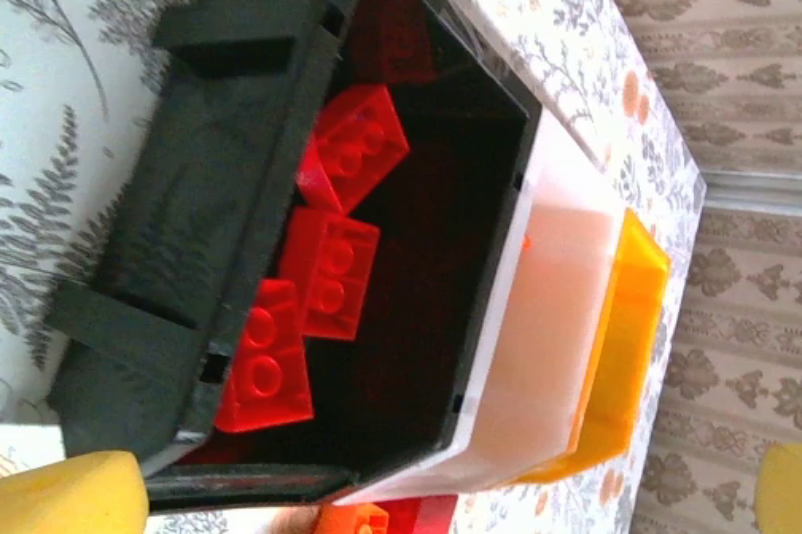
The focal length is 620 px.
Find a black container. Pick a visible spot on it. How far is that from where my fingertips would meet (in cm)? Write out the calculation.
Where the fingertips would meet: at (450, 475), depth: about 9.4 cm
Black container: at (258, 48), depth: about 16.5 cm
Ahead = object depth - fingertip depth = 16.5 - 9.4 = 7.1 cm
Right of the fingertips: about -5.0 cm
Down from the fingertips: about -8.8 cm
Total distance = sqrt(ahead^2 + right^2 + down^2) = sqrt(7.1^2 + (-5.0)^2 + (-8.8)^2) = 12.4 cm
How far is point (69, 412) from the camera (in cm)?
17.4
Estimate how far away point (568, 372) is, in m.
0.331
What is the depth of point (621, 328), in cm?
44.2
